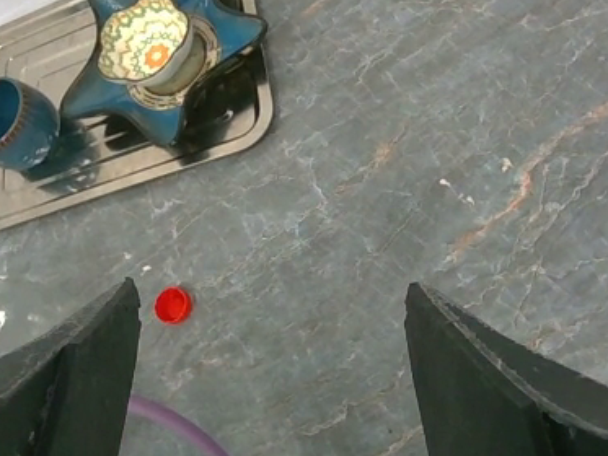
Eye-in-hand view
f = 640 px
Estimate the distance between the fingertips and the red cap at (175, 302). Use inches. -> 16 inches.
